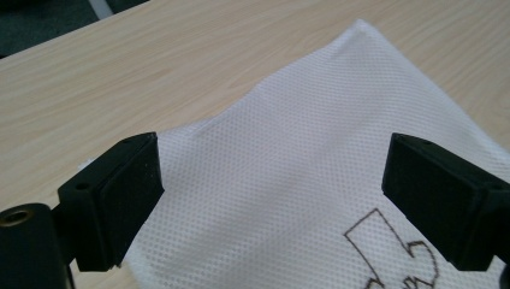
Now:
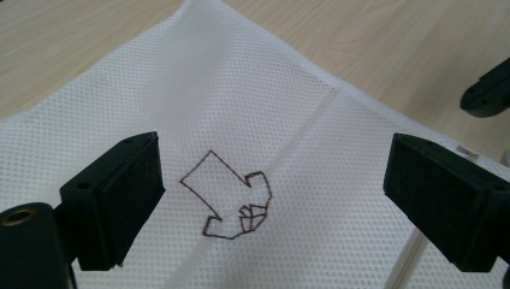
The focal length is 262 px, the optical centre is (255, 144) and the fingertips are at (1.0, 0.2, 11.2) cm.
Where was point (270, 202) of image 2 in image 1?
[436, 281]
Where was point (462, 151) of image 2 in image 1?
out of view
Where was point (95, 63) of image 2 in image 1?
[256, 84]
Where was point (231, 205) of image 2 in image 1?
[394, 272]
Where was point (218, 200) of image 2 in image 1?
[380, 263]
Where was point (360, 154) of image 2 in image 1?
out of view
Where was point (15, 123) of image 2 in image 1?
[188, 136]
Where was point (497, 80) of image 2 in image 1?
out of view
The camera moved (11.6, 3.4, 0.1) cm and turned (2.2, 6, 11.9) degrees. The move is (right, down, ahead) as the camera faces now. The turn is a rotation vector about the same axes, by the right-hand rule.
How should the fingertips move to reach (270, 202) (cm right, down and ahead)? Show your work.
Same point in image 1: (436, 281)
Lens distortion: small
With the camera's turn undone = (436, 281) rotated by (-2.2, -6, -11.9) degrees = (424, 248)
Shift in x = 424 - 270 = 154 px
Pixels from centre = 424 - 255 = 169 px
Depth = (focal length * move right - pixels from centre * move ahead) / shift = (262 * 11.6 - 169 * 0.1) / 154 = (3039.2 - 16.9) / 154 = 3022.3 / 154 = 19.6 cm
Right of the camera = (x - centre x) * depth / focal length = (270 - 255) * 19.6 / 262 = 1.1 cm
Down from the camera = (y - centre y) * depth / focal length = (202 - 144) * 19.6 / 262 = 4.3 cm
Offset = (right, down, depth) - fingertips = (1.1, 4.3, 19.6) - (1.0, 0.2, 11.2) = (0.1, 4.1, 8.4) cm
Would closing now pinch that exact spot? no
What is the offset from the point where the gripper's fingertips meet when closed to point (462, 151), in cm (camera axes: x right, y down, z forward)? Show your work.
Same point in image 1: out of view, so can't triangulate
Depth by eye ≈ 21.6 cm
Right of the camera ≈ 17.3 cm
Down from the camera ≈ 0.6 cm
Offset = (right, down, depth) - fingertips = (17.3, 0.6, 21.6) - (1.0, 0.2, 11.2) = (16.3, 0.4, 10.4) cm
Would closing now pinch that exact spot? no
